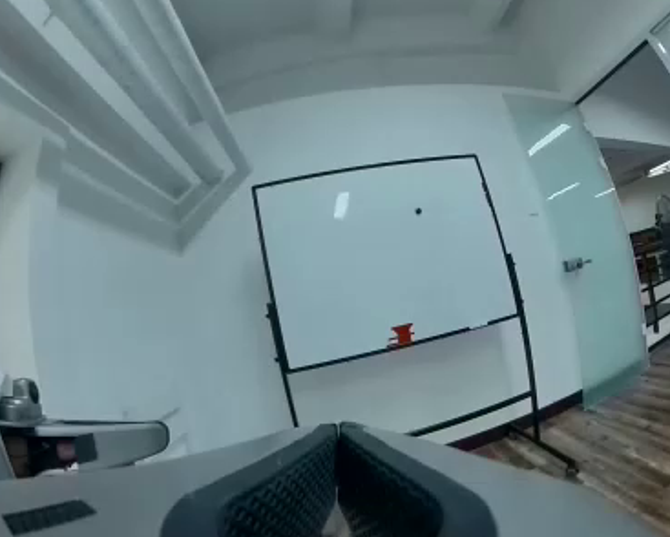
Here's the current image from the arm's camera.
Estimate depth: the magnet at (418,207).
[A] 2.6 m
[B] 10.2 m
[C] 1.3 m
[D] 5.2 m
C
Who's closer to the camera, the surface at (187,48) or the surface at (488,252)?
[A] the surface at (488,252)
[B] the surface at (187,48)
B
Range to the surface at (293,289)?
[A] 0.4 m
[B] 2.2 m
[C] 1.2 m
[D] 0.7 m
C
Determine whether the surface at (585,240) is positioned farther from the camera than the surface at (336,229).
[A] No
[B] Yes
B
